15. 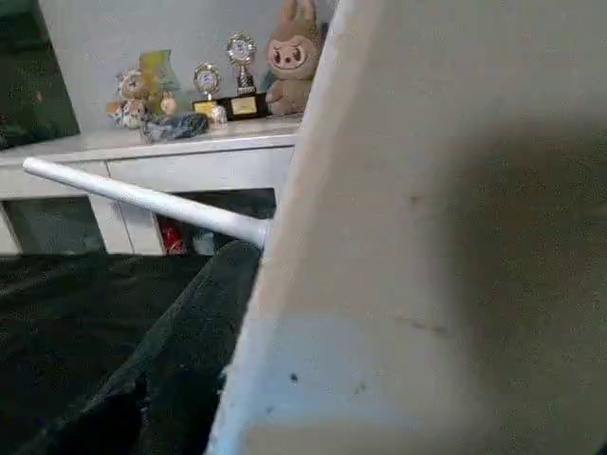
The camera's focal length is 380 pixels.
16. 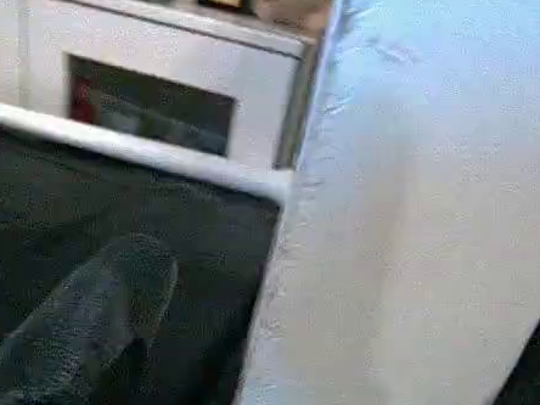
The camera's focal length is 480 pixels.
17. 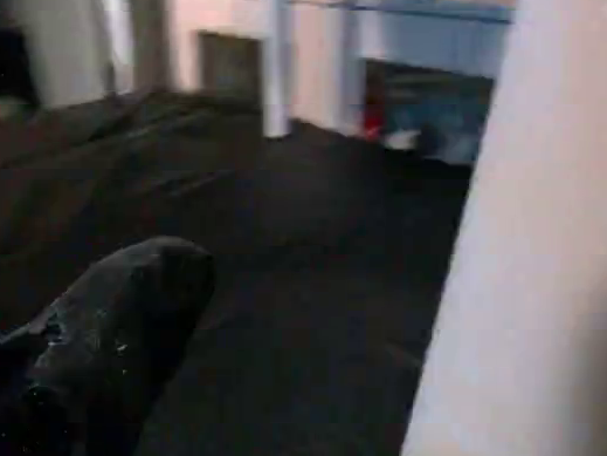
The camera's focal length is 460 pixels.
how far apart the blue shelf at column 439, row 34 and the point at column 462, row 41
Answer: Around 3.1 cm, point to point.
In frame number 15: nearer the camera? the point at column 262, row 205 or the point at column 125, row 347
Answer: The point at column 125, row 347 is closer to the camera.
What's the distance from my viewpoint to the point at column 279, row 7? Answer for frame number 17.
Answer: The point at column 279, row 7 sits about 56.2 cm away.
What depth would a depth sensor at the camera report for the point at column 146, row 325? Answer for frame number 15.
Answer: Its depth is about 43.7 cm.
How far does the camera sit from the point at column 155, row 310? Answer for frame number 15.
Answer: The point at column 155, row 310 sits about 46.5 cm away.
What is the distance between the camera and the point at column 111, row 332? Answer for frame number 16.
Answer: It's roughly 7.5 cm from the lens.
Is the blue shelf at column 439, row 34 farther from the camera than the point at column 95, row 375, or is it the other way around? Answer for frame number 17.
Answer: The blue shelf at column 439, row 34 lies farther out.
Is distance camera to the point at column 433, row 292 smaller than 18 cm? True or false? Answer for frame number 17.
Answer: False
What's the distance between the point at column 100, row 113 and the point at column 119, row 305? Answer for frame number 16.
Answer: 67.4 cm
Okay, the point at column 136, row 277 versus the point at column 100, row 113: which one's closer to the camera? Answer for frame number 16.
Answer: The point at column 136, row 277.
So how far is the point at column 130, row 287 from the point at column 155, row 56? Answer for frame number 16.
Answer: Estimated: 57.6 cm.
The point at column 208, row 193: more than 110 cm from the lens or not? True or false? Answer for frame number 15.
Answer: False
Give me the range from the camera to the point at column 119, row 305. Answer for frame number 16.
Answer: It's about 8.0 cm away.
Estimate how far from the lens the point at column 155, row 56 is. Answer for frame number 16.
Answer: It's 61.3 cm away.
